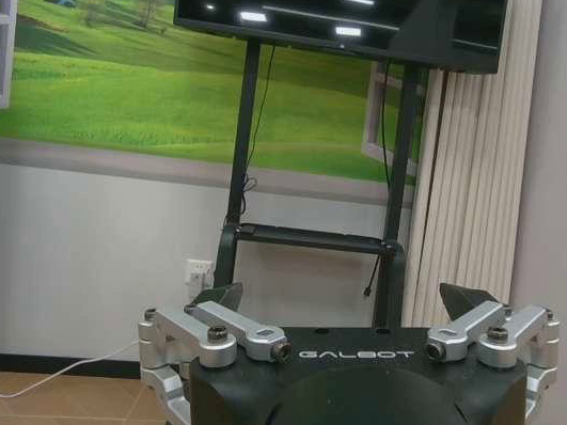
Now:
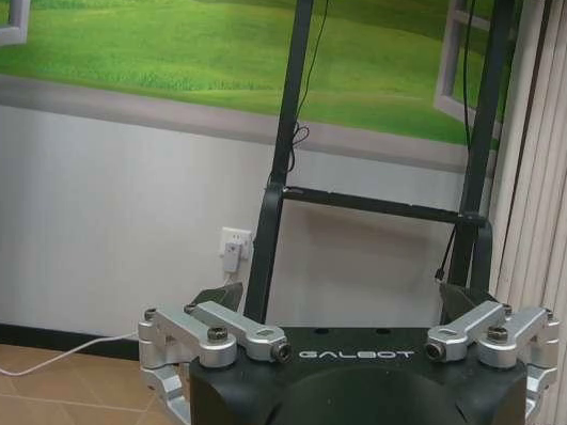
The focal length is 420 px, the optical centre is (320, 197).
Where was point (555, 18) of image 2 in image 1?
[452, 84]
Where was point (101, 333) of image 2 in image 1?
[84, 356]
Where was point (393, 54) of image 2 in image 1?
[326, 110]
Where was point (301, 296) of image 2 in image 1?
[257, 314]
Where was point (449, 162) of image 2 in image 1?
[373, 197]
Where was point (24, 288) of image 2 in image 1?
[11, 321]
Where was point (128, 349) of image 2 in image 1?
[110, 368]
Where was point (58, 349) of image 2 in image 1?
[45, 372]
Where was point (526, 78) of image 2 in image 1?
[432, 131]
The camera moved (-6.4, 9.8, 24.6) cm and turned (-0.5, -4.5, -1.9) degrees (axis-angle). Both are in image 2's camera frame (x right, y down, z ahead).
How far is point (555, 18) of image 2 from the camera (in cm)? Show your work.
Same point in image 1: (452, 84)
Lens distortion: small
Without the rotation = (452, 84) rotated by (0.5, 4.5, 1.9) degrees = (494, 82)
Shift in y = 82 − 18 = 64 px
Pixels from centre = 82 − 197 = -115 px
Depth = (focal length × move down − pixels from centre × move ahead) ÷ shift = (420 × 9.8 − (-115) × 24.6) ÷ 64 = (4116 − (-2829)) ÷ 64 = 6945 ÷ 64 = 108.5 cm
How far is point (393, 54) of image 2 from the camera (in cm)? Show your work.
Same point in image 1: (326, 110)
Lens distortion: small
Without the rotation = (326, 110) rotated by (0.5, 4.5, 1.9) degrees = (362, 107)
Shift in y = 107 − 54 = 53 px
Pixels from centre = 107 − 197 = -90 px
Depth = (focal length × move down − pixels from centre × move ahead) ÷ shift = (420 × 9.8 − (-90) × 24.6) ÷ 53 = (4116 − (-2214)) ÷ 53 = 6330 ÷ 53 = 119.4 cm
